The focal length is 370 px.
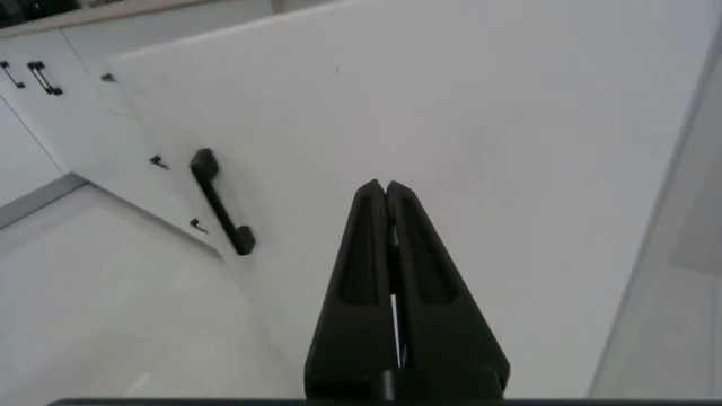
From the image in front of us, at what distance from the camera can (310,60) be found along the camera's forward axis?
23.9 centimetres

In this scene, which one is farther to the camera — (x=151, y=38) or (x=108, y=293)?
(x=108, y=293)

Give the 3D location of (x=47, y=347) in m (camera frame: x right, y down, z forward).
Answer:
(-0.959, 0.444, 1.143)

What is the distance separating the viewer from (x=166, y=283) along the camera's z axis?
123.0cm

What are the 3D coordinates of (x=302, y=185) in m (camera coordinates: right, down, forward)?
(-0.044, -0.015, 0.299)

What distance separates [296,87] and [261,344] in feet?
2.778

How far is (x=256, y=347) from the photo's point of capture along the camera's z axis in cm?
94.3

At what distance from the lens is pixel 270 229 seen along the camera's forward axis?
13.57 inches

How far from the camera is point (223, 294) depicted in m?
1.119

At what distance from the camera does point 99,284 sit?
4.328 ft

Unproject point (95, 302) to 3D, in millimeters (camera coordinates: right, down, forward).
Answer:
(-889, 333, 1248)

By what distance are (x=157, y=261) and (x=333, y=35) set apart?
1.354 m

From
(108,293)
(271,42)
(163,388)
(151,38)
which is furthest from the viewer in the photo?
(108,293)

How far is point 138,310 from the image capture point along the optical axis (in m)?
1.165

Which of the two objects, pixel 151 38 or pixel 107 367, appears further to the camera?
pixel 107 367

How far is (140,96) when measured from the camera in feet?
0.898

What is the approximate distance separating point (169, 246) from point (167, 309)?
32.6cm

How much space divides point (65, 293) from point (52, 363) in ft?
1.055

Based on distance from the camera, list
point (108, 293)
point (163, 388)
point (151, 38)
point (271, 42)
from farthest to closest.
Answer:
point (108, 293) → point (163, 388) → point (151, 38) → point (271, 42)

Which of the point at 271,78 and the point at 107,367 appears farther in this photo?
the point at 107,367

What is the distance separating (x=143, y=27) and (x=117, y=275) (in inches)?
40.68

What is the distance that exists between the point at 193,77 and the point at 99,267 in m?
1.469

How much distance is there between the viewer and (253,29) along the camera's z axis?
0.231 meters
